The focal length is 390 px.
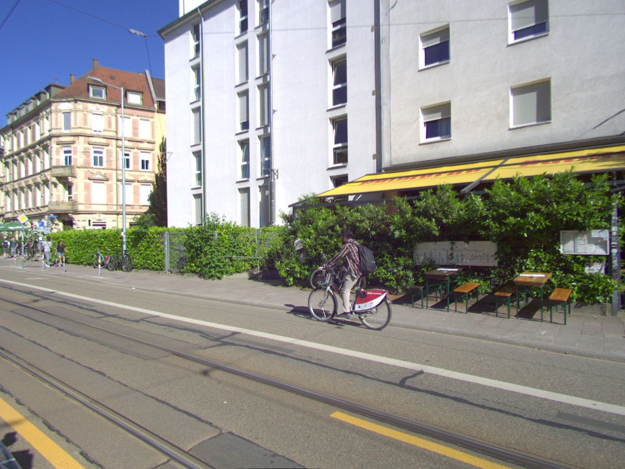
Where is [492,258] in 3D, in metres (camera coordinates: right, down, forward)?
(3.95, 0.51, 8.90)

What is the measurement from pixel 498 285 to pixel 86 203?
40544mm

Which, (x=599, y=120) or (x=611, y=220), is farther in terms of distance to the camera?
(x=599, y=120)

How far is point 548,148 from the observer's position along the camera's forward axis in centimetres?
1275

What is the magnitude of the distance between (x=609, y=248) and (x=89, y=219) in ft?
137

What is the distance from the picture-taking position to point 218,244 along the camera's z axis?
1444cm

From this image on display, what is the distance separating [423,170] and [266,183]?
9175 mm

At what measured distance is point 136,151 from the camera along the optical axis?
41263mm

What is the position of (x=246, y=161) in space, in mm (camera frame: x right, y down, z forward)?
(-3764, -4039, 21899)

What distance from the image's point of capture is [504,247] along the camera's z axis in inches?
343

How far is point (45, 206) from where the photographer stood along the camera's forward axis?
39347 millimetres

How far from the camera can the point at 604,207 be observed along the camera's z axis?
7579 mm

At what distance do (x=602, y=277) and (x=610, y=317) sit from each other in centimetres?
79

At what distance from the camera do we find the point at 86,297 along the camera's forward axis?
967cm

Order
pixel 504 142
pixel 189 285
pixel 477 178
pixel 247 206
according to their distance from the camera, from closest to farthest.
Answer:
pixel 477 178
pixel 189 285
pixel 504 142
pixel 247 206

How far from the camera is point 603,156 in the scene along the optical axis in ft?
33.7

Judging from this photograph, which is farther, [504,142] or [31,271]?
[31,271]

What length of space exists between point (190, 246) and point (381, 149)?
28.8 ft

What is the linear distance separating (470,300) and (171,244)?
1271 centimetres

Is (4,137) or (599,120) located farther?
(4,137)

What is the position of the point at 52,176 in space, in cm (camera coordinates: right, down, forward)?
(-2622, -569, 3755)

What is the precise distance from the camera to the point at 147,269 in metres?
17.1

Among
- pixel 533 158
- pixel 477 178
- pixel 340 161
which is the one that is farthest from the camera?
pixel 340 161
